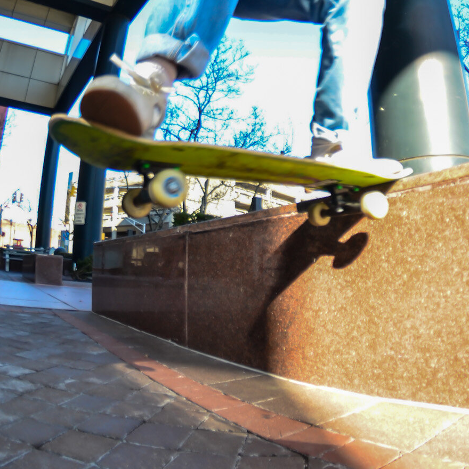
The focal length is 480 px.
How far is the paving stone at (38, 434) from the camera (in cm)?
174.1
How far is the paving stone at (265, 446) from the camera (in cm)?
176.5
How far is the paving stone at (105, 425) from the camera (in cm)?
187.5
